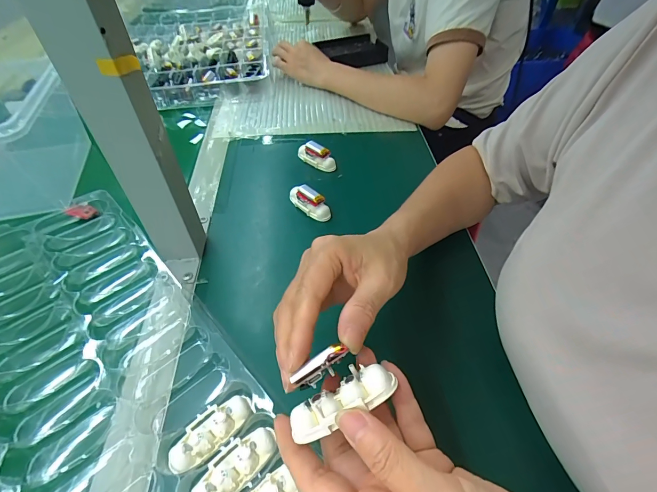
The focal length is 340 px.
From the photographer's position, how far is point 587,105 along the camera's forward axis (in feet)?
0.751

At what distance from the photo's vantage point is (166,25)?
0.840 meters

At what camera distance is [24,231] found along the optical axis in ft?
1.185

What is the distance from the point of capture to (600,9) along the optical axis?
4.781 ft

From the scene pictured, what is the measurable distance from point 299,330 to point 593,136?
0.226 metres

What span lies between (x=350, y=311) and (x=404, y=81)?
46.6cm

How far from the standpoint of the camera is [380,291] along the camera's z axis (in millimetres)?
220

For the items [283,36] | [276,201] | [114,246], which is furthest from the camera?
[283,36]

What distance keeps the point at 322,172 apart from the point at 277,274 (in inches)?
6.97

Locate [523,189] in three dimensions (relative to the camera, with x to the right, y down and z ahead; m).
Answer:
(0.191, -0.056, 0.336)

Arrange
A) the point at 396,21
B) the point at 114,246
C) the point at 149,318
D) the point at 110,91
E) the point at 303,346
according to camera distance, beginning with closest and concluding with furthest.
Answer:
the point at 303,346, the point at 110,91, the point at 149,318, the point at 114,246, the point at 396,21

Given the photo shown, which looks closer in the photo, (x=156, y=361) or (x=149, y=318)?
(x=156, y=361)

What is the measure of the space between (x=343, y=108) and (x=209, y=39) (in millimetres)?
394

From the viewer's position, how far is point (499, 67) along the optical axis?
669mm

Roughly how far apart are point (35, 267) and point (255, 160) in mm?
284

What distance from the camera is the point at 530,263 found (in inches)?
10.03

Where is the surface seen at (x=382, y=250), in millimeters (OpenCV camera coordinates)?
(38, 3, 243)

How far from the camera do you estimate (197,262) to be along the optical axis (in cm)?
36.7

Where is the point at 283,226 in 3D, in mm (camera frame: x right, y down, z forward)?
(-53, -24, 409)

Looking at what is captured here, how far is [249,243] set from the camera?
0.385m

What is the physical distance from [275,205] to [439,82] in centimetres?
31.7

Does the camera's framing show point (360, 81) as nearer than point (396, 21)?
Yes

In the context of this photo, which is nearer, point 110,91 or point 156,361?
point 110,91
